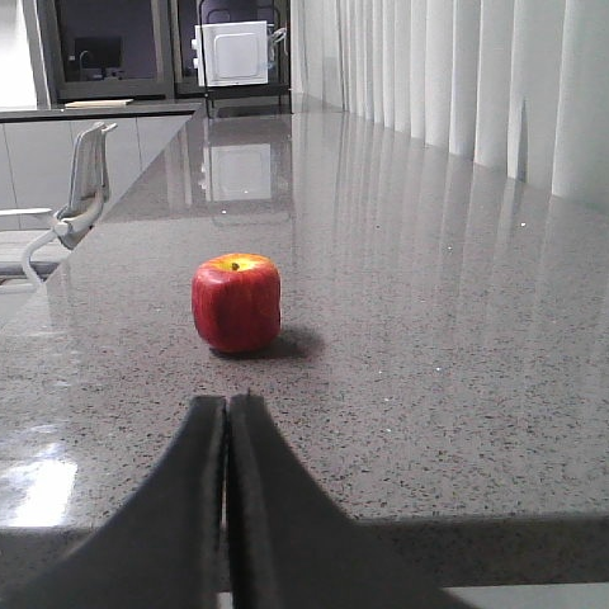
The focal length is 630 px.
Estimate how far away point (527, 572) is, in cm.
29.1
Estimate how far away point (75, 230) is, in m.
2.150
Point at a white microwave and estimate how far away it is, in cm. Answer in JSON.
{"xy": [232, 53], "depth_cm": 262.0}
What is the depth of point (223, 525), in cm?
9.3
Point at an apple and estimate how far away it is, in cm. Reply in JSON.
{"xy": [236, 303], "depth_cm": 43.2}
